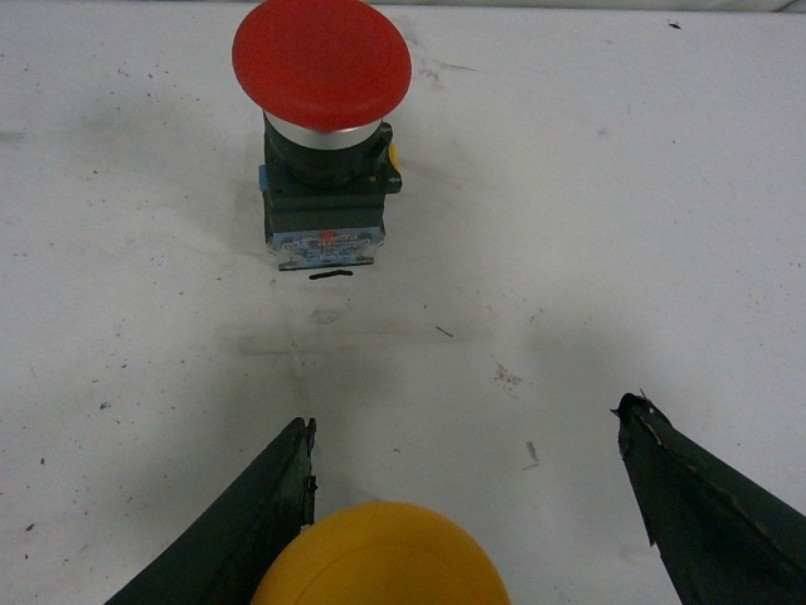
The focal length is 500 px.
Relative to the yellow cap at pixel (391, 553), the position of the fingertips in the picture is higher.
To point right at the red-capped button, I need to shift 0.03 m left and 0.06 m up.
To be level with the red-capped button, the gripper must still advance 0.04 m.
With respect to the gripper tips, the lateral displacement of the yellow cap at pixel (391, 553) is 0.01 m left.
